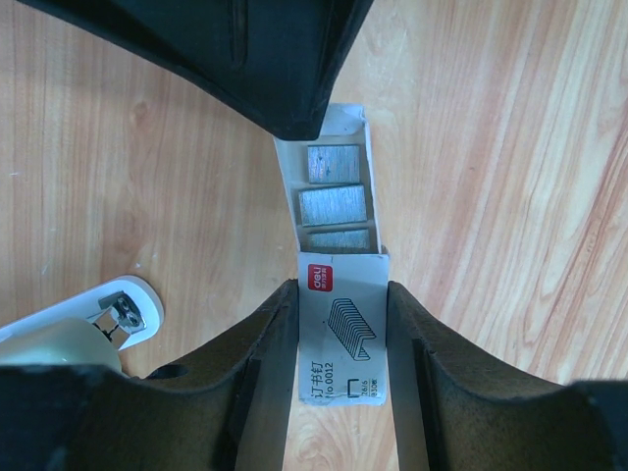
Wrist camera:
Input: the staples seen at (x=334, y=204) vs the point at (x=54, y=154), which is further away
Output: When the staples seen at (x=334, y=204) and the point at (x=54, y=154) are compared by camera distance, the farther is the point at (x=54, y=154).
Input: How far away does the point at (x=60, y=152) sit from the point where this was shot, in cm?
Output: The distance between the lens and the point at (x=60, y=152) is 17.7 cm.
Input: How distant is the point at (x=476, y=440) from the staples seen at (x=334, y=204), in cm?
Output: The real-world distance between the staples seen at (x=334, y=204) and the point at (x=476, y=440) is approximately 9.3 cm.
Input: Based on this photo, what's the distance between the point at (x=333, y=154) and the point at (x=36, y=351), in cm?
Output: A string stretched from the point at (x=333, y=154) to the point at (x=36, y=351) would measure 11.3 cm.
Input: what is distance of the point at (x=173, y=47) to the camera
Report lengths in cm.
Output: The camera depth at the point at (x=173, y=47) is 9.3 cm.
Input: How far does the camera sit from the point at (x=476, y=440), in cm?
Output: From where the picture was taken, the point at (x=476, y=440) is about 5.2 cm away.
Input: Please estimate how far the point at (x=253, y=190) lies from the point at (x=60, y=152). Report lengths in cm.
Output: As the crow flies, the point at (x=253, y=190) to the point at (x=60, y=152) is 7.8 cm.
